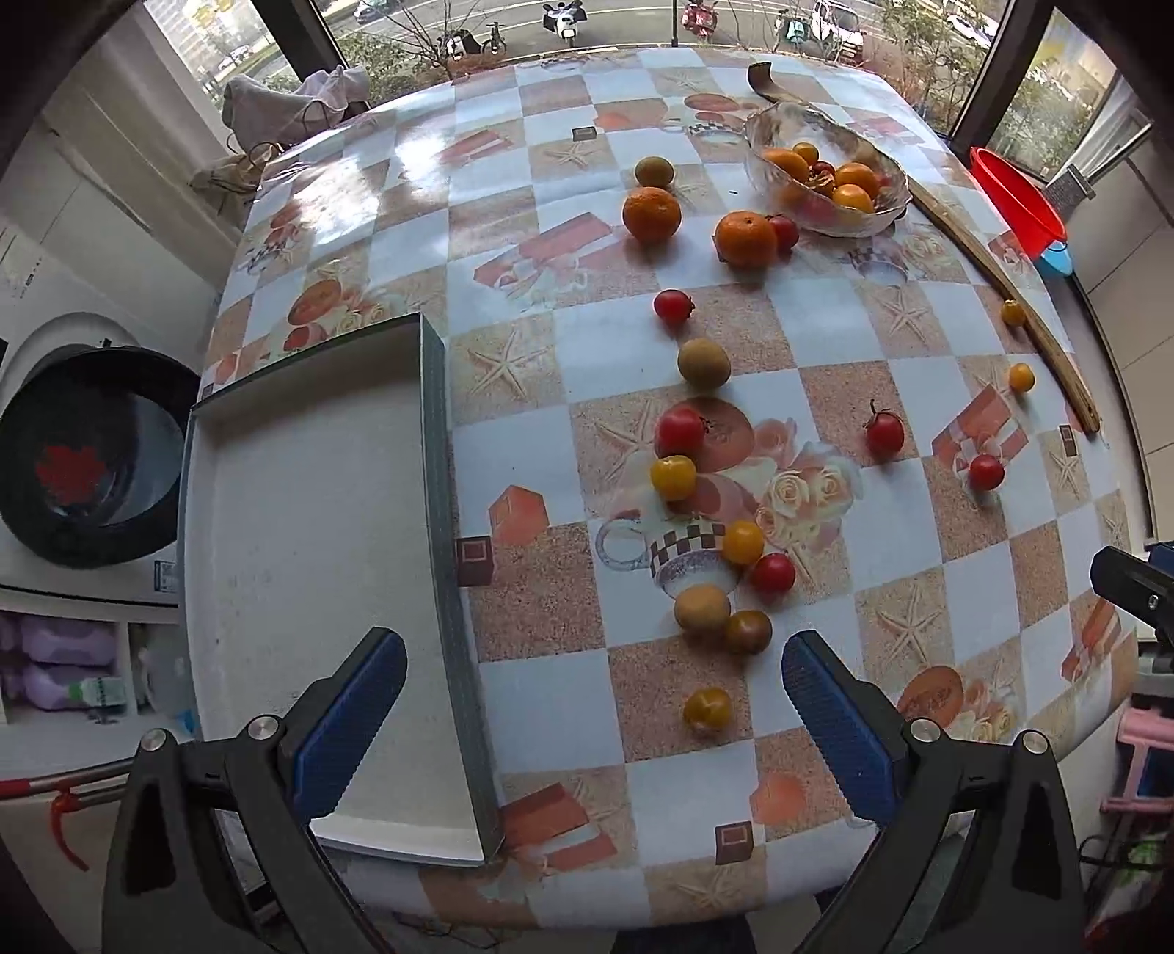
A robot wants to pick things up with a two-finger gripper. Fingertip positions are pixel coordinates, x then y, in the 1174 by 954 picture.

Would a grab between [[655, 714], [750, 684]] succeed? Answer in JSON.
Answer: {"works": true}

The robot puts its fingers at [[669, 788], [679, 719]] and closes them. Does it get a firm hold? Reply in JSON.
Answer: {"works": false, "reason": "finger_hits_object"}

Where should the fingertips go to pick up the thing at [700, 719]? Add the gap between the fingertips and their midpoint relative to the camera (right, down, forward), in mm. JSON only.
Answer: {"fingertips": [[666, 727], [744, 680]], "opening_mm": 44, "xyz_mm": [55, 98, 199]}

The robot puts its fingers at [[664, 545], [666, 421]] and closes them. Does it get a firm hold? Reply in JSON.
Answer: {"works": false, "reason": "blocked"}

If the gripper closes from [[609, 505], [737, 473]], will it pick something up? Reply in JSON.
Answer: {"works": true}

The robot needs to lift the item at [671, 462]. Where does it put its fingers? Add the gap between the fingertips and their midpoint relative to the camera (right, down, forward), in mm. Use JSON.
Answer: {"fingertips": [[630, 483], [713, 480]], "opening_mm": 42, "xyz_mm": [40, -10, 222]}

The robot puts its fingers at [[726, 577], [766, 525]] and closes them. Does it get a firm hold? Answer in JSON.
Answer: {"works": true}

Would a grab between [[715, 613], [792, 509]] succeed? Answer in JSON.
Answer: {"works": false, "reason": "blocked"}

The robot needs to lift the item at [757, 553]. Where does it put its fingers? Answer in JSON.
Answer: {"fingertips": [[710, 521], [800, 596]]}

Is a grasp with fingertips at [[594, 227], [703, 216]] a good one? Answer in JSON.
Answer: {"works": true}

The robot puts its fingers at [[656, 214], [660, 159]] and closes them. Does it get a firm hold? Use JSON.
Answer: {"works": false, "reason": "finger_hits_object"}

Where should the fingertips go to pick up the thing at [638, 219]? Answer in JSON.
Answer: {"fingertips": [[606, 225], [695, 228]]}

